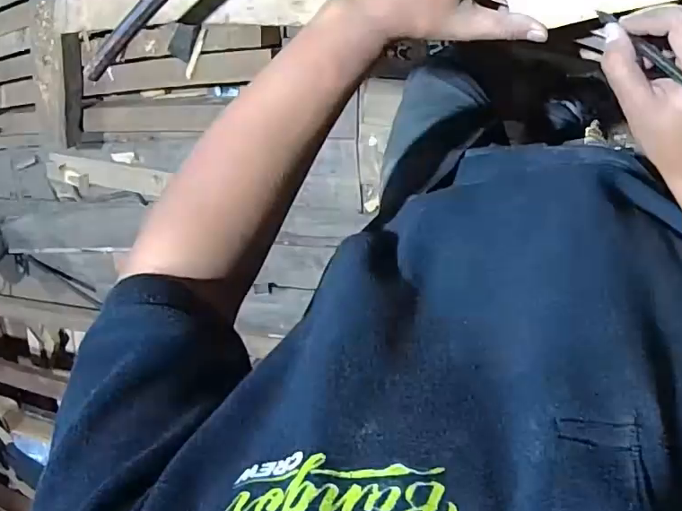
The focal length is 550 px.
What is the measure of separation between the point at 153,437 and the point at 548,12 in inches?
13.89

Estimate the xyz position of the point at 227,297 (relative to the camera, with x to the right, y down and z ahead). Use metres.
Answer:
(-0.069, 0.024, 0.328)

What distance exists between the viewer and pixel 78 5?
1.663ft

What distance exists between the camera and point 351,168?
1.400 metres

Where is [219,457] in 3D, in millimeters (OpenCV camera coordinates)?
(-52, 76, 205)

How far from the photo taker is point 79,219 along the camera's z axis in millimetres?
1703

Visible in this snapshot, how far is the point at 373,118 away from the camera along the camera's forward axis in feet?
4.380

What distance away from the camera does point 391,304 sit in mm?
273

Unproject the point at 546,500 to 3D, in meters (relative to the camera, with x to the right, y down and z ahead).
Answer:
(0.060, 0.078, 0.152)

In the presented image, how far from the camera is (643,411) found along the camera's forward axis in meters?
0.176

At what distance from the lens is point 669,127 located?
285 mm

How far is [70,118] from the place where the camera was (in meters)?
1.395

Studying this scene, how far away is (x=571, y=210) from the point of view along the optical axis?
0.297 metres
